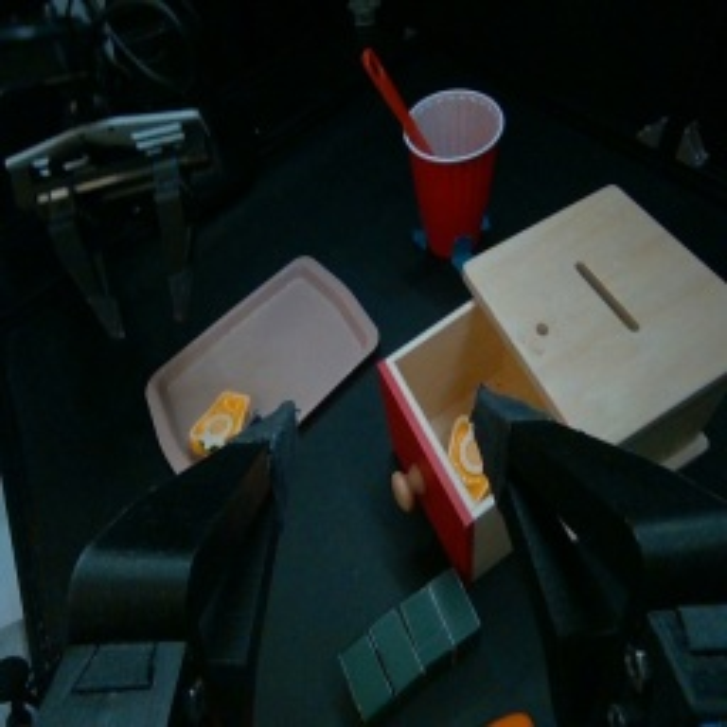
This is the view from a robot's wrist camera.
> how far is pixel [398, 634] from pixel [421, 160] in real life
34.7 centimetres
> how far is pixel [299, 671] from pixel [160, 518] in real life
31.3 centimetres
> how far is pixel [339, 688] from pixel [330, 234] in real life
42.4 centimetres
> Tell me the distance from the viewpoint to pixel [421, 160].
47.4 centimetres
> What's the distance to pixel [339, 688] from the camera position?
34.1 centimetres
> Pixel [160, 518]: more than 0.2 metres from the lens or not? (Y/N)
N
